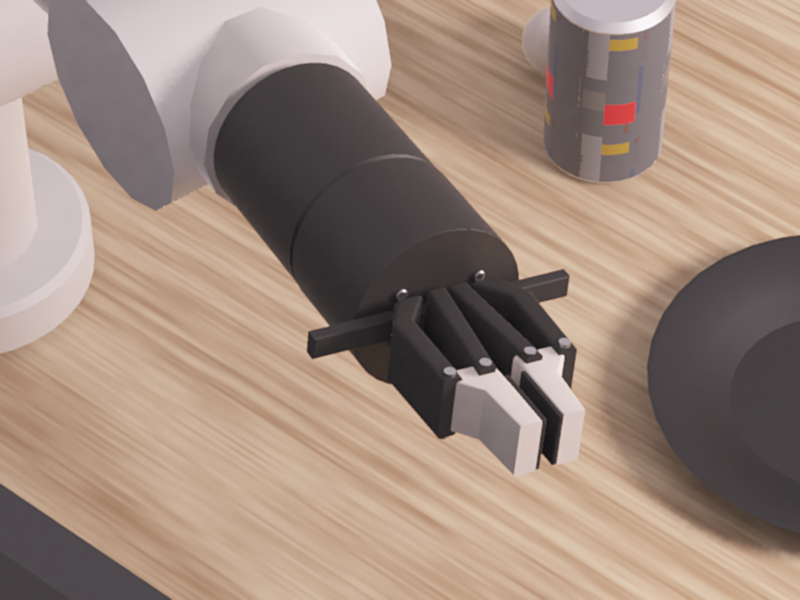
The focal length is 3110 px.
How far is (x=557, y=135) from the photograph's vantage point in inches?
66.99

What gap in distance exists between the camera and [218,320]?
165.0 cm

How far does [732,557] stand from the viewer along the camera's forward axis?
1549mm

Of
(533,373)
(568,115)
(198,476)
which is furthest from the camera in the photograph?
(568,115)

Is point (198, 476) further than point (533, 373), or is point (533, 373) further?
point (198, 476)

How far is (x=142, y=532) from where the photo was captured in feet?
5.11

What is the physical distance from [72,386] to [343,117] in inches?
16.73

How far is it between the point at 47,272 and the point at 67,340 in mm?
40

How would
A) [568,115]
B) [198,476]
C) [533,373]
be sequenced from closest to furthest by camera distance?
[533,373]
[198,476]
[568,115]

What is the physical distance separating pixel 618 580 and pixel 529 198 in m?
0.26

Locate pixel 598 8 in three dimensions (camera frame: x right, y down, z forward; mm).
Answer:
(104, -153, 1631)

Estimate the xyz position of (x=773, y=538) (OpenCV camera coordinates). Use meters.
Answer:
(0.187, 0.119, 1.557)

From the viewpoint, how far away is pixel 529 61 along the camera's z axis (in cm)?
175.8

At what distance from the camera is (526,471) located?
3.756ft

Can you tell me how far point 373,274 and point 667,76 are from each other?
1.762ft

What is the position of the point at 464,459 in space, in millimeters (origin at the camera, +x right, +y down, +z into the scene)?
(33, 81, 1589)

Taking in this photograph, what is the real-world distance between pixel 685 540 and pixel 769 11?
38.8 cm

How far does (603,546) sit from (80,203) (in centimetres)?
33.9

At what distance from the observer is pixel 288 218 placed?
48.20 inches

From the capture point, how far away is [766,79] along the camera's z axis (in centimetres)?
176.9

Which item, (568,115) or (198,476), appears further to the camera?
(568,115)

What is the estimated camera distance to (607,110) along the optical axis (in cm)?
166.8

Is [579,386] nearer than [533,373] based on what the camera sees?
No
